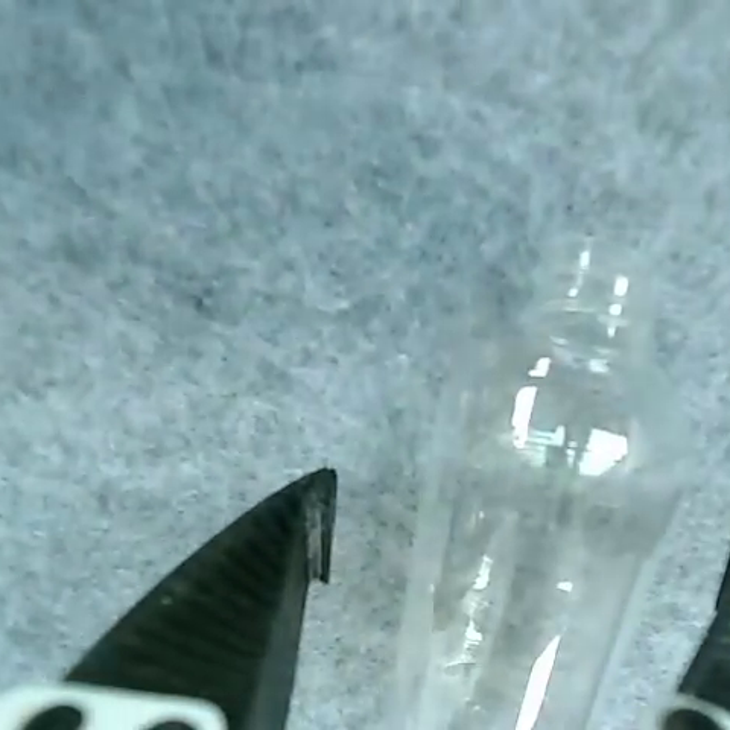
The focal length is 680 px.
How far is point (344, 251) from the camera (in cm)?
11.9
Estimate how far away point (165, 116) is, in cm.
11.1
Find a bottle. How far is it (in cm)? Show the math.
Position in the image: (548, 502)
Edge pixels: (426, 478), (673, 512)
Size in the image = sqrt((673 - 426)^2 + (512 - 478)^2) = 249 px
Real size: about 4.9 cm
Distance = focal length * real size / size in the image = 680 * 4.9 / 249 = 13.4 cm
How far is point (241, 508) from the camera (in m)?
0.147
